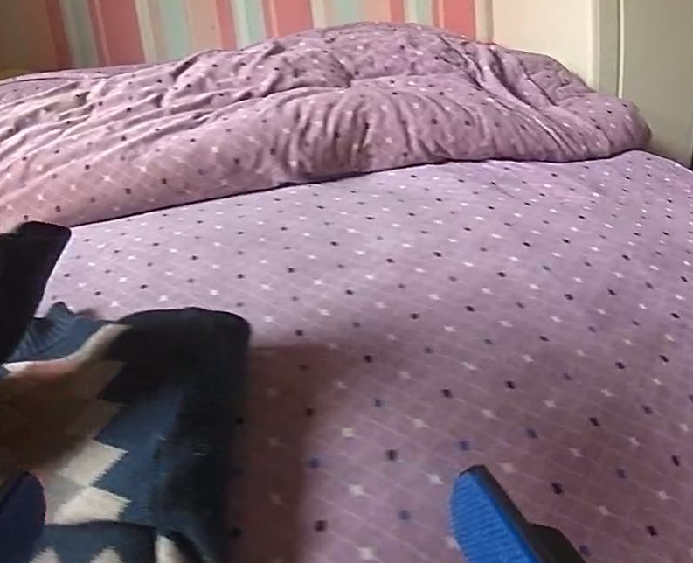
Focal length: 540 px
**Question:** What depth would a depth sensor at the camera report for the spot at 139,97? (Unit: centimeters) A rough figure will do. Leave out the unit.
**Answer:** 81

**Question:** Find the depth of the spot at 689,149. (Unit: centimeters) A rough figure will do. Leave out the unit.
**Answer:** 122

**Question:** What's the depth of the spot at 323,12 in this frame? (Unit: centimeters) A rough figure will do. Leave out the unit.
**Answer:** 151

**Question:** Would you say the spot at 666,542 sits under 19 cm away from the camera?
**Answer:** No

